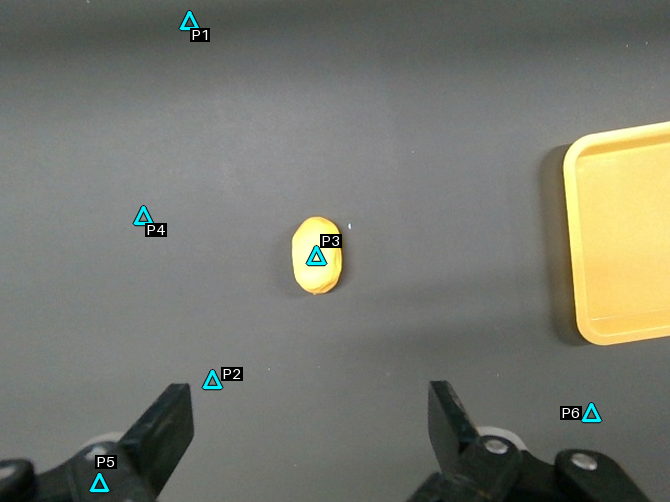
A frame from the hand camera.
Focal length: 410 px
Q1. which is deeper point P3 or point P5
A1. Point P3, it's more distant.

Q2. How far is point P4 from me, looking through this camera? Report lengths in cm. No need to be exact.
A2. Somewhere near 53 centimetres.

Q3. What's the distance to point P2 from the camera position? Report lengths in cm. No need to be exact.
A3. That's 55 centimetres.

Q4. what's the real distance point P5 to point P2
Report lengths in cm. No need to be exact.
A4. Around 49 centimetres, point to point.

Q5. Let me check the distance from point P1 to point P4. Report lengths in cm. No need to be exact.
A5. Roughly 25 centimetres in a straight line.

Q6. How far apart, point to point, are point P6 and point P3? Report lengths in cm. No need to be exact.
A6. Straight line: 43 centimetres.

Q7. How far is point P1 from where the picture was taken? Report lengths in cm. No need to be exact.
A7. About 50 centimetres.

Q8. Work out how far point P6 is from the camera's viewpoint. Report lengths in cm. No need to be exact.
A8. Estimated at 55 centimetres.

